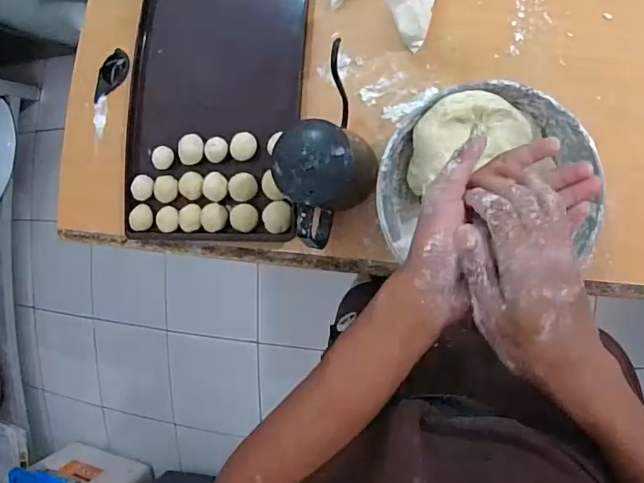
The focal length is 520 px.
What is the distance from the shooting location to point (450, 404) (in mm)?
371

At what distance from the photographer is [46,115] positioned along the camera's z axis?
1.59 meters

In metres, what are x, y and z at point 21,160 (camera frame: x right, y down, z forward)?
(-1.058, -0.274, 1.573)

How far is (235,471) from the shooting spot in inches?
13.75

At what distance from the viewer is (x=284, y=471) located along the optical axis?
33.9cm

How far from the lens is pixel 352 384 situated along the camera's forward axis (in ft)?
1.16

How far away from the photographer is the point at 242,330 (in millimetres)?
1445

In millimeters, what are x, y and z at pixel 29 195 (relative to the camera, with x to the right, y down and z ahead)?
(-1042, -163, 1625)

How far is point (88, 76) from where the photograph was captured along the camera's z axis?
27.00 inches

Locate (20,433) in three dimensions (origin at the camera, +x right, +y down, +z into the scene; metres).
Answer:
(-1.082, 0.619, 1.498)

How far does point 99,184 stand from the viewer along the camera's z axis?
68.3cm

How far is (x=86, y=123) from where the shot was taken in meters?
0.69
